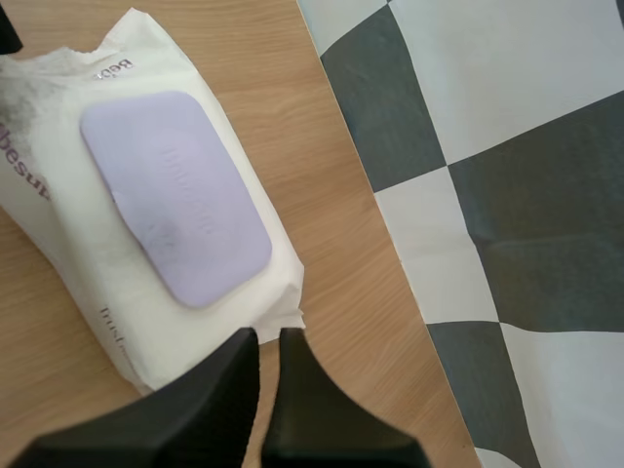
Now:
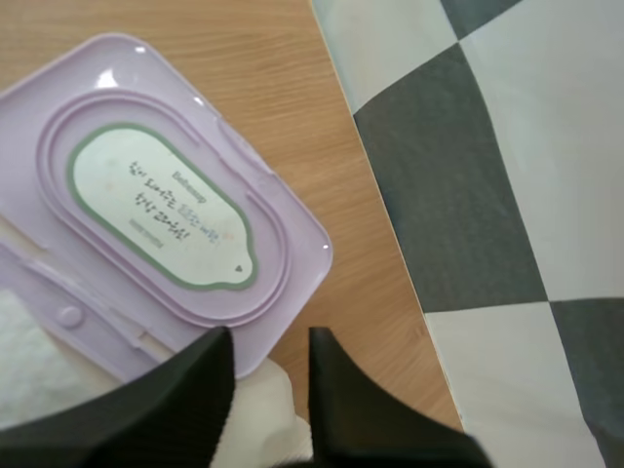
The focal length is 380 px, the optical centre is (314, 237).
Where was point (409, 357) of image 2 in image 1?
[366, 218]
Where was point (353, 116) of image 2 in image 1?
[320, 57]
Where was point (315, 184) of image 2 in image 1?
[299, 101]
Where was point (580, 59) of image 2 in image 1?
[453, 14]
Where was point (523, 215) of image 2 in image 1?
[430, 113]
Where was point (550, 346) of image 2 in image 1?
[449, 195]
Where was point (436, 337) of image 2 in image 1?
[382, 209]
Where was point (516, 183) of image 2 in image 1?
[425, 93]
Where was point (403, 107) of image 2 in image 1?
[353, 49]
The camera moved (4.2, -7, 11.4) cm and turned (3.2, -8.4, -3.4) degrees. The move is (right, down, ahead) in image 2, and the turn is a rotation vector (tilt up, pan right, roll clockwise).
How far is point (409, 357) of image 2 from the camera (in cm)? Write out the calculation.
Match in image 1: (366, 218)
Lens distortion: small
Without the rotation = (366, 218) rotated by (-3.2, 8.4, 3.4) degrees = (425, 244)
Disparity in y = 244 - 357 = -113 px
Pixels from centre = 244 - 237 = 7 px
Depth = (focal length * move down - pixels from centre * move ahead) / disparity = (380 * (-7) - 7 * 11.4) / (-113) = (-2660 - 79.8) / (-113) = -2739.8 / (-113) = 24.2 cm
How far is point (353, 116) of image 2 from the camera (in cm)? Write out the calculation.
Match in image 1: (320, 57)
Lens distortion: small
Without the rotation = (320, 57) rotated by (-3.2, 8.4, 3.4) degrees = (385, 82)
Disparity in y = 82 - 116 = -34 px
Pixels from centre = 82 - 237 = -155 px
Depth = (focal length * move down - pixels from centre * move ahead) / disparity = (380 * (-7) - (-155) * 11.4) / (-34) = (-2660 - (-1767)) / (-34) = -893 / (-34) = 26.3 cm
